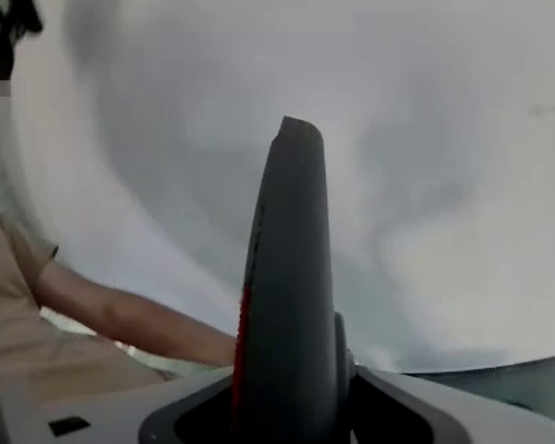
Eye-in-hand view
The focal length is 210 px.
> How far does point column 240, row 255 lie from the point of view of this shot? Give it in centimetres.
52.5 centimetres
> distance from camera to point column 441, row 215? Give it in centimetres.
25.5 centimetres
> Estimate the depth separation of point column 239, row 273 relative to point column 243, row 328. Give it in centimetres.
50.8 centimetres
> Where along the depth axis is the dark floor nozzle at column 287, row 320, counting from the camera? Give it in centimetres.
7.8 centimetres
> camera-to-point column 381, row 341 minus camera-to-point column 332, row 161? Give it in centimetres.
23.8 centimetres
